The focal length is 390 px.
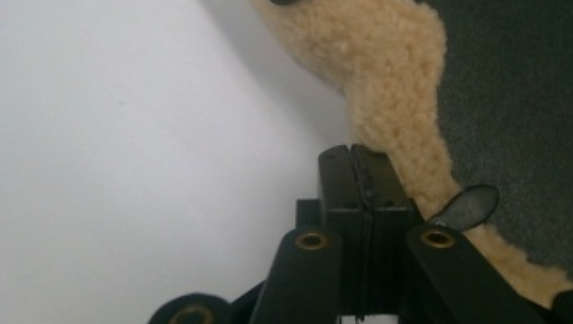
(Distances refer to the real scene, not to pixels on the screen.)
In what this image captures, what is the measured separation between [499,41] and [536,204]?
4.5 centimetres

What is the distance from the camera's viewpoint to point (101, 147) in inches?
4.79

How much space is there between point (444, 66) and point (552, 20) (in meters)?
0.038

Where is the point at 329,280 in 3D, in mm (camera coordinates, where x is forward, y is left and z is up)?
(63, -7, -19)

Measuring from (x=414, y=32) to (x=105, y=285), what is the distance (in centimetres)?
11.1

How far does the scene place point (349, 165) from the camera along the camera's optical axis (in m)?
0.092

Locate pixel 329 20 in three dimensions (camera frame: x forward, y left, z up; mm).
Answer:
(97, -11, 36)

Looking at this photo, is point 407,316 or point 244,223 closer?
point 407,316

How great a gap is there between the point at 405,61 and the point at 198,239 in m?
0.077

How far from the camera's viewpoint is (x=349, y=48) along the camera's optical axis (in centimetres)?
9.7

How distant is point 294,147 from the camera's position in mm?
121

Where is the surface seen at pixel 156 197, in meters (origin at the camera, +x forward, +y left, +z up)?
(0.119, 0.039, -0.011)

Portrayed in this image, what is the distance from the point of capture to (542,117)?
0.313 ft

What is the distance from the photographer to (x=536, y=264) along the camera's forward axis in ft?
0.297

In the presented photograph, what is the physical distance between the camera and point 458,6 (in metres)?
0.103

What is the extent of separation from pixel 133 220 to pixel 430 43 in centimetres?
9.8

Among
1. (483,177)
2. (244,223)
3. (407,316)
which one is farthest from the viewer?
(244,223)

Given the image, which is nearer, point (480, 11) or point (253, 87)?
point (480, 11)

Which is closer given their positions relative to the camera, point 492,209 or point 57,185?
point 492,209

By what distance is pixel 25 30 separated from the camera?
0.129 metres

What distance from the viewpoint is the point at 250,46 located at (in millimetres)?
127

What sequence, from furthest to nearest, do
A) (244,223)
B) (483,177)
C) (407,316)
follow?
(244,223) > (483,177) > (407,316)
